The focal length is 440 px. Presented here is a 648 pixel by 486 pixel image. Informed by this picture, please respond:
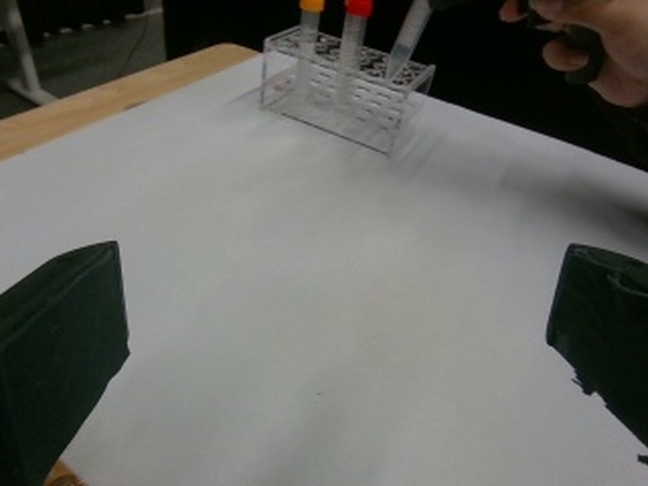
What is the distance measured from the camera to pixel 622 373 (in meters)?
0.072

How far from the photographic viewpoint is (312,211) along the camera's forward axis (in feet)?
1.174

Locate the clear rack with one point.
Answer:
(347, 90)

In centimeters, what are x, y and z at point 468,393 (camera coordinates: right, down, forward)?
(8.3, 8.7, 25.7)

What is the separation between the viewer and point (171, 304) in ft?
0.875

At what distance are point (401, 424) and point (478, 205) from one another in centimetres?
23.4

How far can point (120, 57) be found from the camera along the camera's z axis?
199.3 centimetres

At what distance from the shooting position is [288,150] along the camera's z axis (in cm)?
42.2

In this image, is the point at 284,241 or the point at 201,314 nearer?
the point at 201,314

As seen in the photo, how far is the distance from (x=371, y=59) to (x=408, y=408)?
34.2 cm

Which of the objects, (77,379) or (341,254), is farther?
(341,254)

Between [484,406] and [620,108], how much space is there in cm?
27.2

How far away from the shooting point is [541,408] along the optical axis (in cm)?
25.8

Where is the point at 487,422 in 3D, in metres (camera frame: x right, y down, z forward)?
(0.089, 0.098, 0.246)

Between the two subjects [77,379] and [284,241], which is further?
[284,241]

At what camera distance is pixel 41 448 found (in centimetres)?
6.0

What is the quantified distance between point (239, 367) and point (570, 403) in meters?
0.193

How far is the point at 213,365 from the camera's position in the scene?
0.242m
